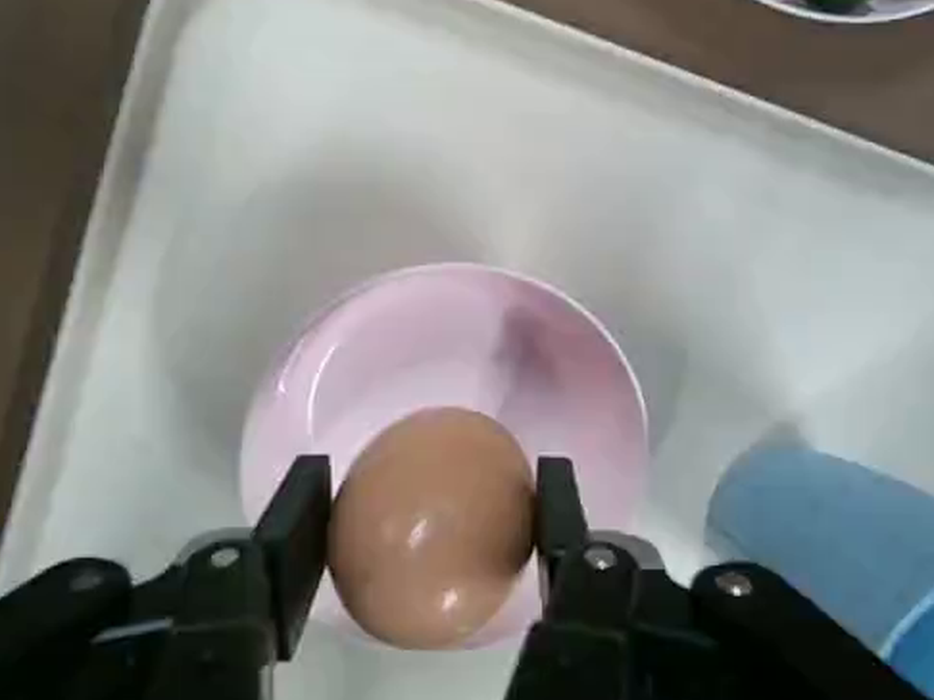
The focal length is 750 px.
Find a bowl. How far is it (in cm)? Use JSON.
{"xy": [521, 347], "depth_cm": 24.1}
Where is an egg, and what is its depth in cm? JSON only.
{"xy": [427, 495], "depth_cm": 13.7}
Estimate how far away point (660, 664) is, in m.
0.079
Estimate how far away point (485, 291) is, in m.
0.231
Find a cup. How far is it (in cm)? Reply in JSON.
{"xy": [867, 568], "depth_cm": 20.6}
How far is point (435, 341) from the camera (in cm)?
23.9
